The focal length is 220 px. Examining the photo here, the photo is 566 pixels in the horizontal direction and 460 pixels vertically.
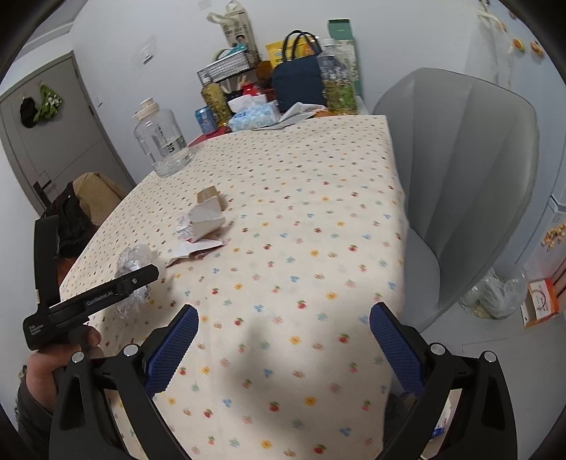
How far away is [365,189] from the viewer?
258mm

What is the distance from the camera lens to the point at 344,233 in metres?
0.219

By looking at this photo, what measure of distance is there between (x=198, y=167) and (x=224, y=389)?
46.9cm

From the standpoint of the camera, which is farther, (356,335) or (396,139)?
(396,139)

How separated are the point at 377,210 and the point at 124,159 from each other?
2016 millimetres

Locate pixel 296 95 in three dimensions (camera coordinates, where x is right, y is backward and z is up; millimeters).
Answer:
(41, -555, 451)

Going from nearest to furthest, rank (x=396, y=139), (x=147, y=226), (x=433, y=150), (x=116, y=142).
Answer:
1. (x=147, y=226)
2. (x=433, y=150)
3. (x=396, y=139)
4. (x=116, y=142)

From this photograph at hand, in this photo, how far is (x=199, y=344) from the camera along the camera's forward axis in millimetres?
172

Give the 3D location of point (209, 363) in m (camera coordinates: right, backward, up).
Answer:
(-0.062, -0.157, -0.102)

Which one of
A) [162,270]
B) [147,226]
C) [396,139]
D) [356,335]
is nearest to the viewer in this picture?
[356,335]

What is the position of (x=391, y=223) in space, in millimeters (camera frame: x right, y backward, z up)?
(117, -214, 21)

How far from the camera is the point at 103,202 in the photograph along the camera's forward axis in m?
0.559

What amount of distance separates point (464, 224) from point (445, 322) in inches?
23.89

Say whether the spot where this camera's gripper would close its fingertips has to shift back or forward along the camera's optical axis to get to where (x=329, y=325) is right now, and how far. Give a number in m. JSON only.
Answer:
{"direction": "forward", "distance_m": 0.030}

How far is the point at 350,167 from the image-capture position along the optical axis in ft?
1.005

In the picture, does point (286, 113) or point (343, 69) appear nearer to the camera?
point (343, 69)

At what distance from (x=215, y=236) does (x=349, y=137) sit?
31.7 cm

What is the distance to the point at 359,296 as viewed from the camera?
6.62 inches

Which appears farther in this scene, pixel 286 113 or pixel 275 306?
pixel 286 113

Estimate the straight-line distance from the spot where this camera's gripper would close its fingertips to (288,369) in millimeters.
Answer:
59

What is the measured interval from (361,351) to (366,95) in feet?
3.270

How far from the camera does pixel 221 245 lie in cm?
25.6

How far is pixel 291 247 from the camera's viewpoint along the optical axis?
225 millimetres

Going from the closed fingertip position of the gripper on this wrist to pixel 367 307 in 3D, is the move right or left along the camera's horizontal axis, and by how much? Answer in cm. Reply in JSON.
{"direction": "right", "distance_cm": 6.6}

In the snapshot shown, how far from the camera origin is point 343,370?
13.2 cm

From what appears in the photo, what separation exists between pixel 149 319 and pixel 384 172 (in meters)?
0.364

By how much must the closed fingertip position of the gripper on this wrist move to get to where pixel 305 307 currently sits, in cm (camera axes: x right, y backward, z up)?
(1.8, -4.6, -1.7)
